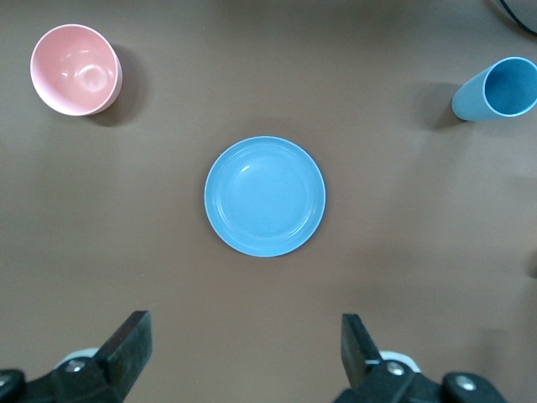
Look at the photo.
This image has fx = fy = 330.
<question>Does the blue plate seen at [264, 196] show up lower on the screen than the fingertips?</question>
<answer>No.</answer>
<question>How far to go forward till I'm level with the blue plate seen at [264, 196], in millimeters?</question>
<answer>Roughly 397 millimeters.</answer>
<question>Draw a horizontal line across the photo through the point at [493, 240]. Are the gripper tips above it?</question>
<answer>No.</answer>
